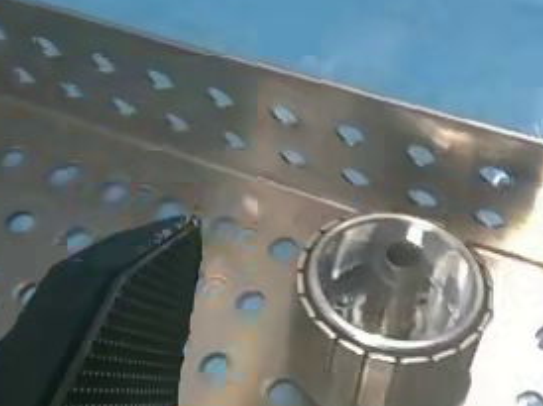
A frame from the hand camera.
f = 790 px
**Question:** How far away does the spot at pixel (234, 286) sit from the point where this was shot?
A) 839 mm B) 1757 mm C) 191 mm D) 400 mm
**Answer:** C

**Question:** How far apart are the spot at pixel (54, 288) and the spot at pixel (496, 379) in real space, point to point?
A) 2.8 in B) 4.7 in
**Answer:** B

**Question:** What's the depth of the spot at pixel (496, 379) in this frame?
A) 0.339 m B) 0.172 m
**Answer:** B

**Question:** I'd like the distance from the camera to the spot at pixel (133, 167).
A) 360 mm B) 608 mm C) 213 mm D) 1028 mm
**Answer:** C

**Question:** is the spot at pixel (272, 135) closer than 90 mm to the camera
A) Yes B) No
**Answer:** B

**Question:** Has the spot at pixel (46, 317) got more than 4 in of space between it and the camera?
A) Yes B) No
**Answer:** B

